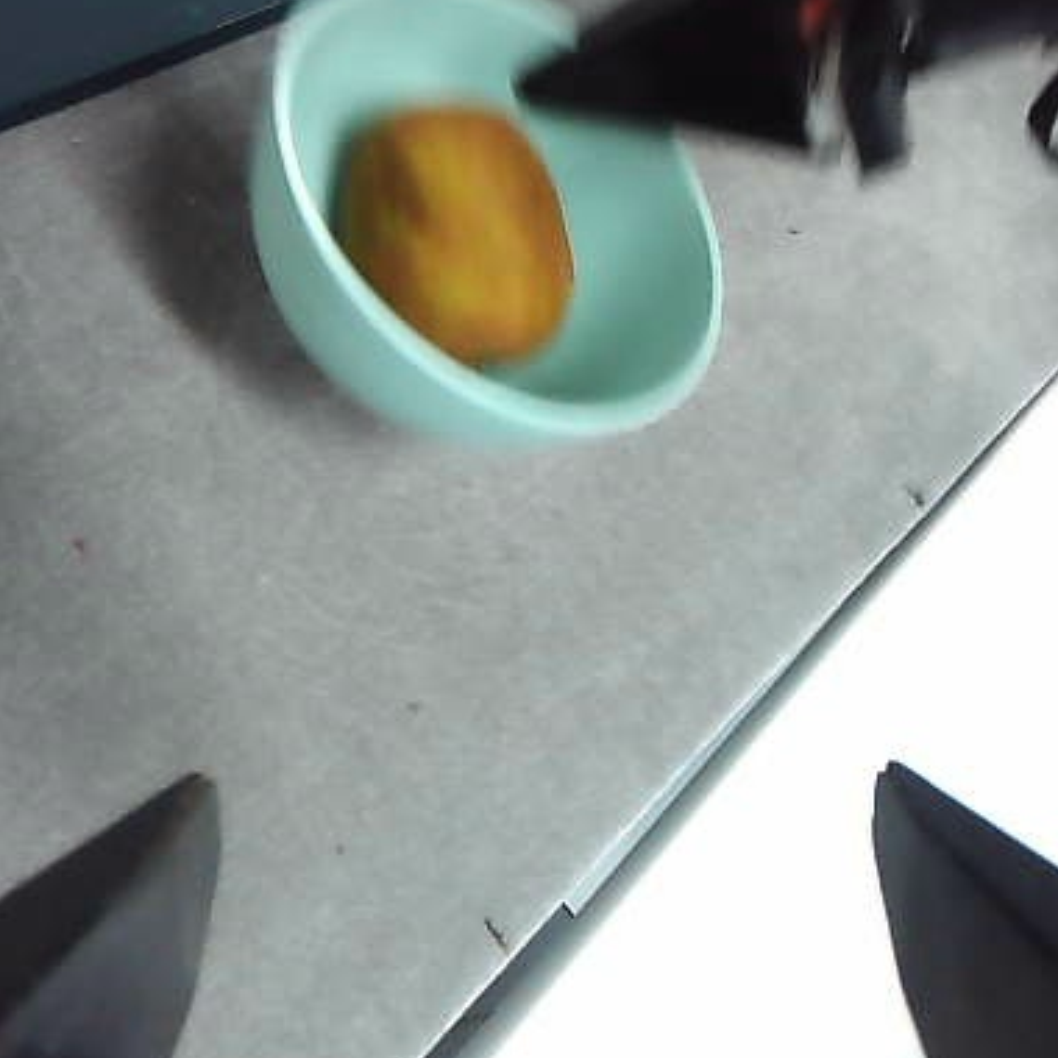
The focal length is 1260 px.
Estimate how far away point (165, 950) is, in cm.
10.7
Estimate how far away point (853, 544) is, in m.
0.424
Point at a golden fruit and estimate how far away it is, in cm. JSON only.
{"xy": [452, 232], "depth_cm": 32.3}
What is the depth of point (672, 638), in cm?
37.7
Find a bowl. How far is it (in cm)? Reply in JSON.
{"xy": [611, 374], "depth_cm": 35.0}
